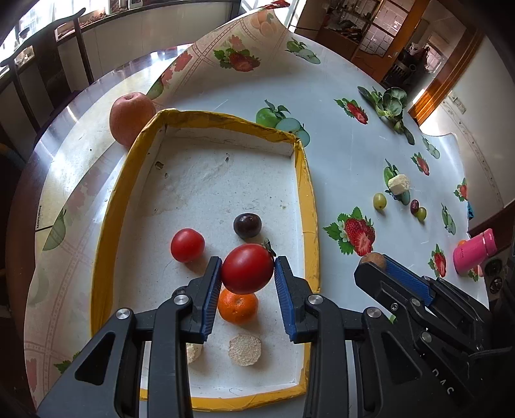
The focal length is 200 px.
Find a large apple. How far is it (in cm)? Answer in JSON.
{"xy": [133, 109], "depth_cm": 19.0}
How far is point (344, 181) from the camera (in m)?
0.276
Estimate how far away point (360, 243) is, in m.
0.237
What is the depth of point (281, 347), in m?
0.161
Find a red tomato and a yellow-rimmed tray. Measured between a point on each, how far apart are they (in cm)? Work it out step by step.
Red tomato: pixel (186, 247), depth ~ 16.5 cm
Yellow-rimmed tray: pixel (193, 170), depth ~ 22.6 cm
Gap across the image ~ 8.0 cm
Depth gap = 22.6 - 16.5 = 6.1 cm
Total distance = sqrt(gap across the image**2 + depth gap**2) = sqrt(8.0**2 + 6.1**2) = 10.1 cm
